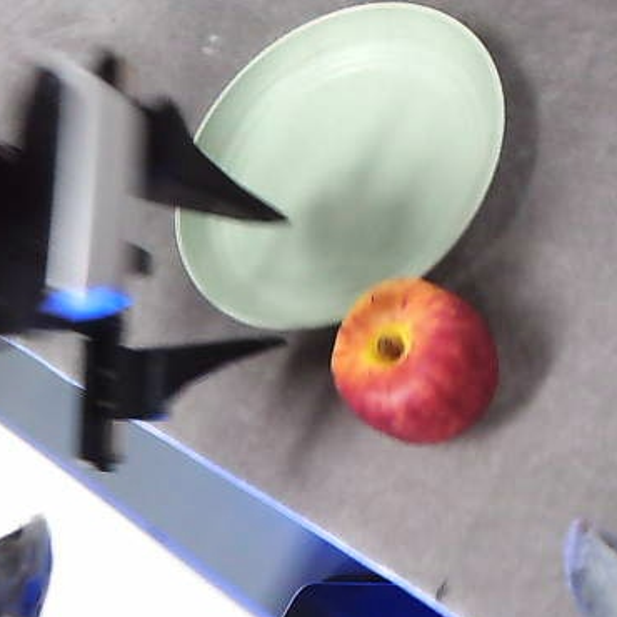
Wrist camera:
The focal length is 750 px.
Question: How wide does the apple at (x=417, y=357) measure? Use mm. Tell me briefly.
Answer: Best guess: 72 millimetres.

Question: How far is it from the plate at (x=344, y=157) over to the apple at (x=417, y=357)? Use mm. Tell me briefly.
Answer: Roughly 183 millimetres.

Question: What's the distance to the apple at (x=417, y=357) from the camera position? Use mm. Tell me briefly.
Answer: Approximately 310 millimetres.

